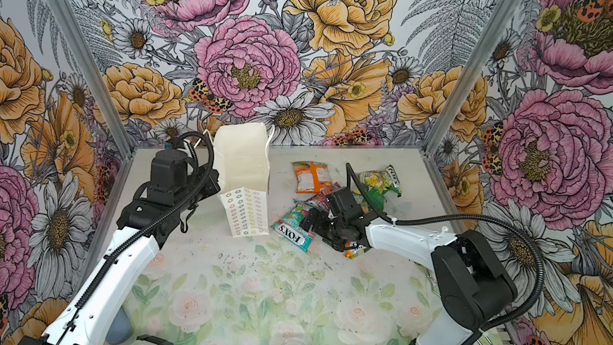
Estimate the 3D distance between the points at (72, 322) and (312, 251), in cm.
67.7
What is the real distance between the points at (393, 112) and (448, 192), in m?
0.36
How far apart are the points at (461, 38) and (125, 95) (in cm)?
109.0
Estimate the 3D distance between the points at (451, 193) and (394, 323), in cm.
56.8
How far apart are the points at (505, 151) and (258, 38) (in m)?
0.78
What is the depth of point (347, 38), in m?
0.95
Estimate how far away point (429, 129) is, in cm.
121.9
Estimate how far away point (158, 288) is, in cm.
88.9
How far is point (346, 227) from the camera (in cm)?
72.5
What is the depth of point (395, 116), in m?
1.18
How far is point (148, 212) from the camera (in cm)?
52.8
